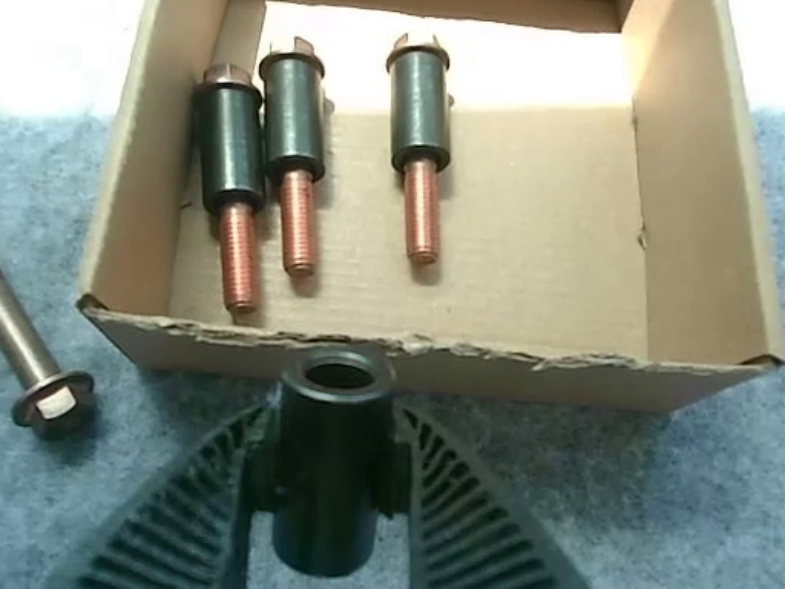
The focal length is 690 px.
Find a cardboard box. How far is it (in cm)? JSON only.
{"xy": [604, 275], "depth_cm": 21.1}
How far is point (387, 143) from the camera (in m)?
0.22
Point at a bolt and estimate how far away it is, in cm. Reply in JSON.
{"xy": [55, 405], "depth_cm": 17.2}
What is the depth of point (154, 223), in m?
0.18
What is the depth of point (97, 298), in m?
0.14
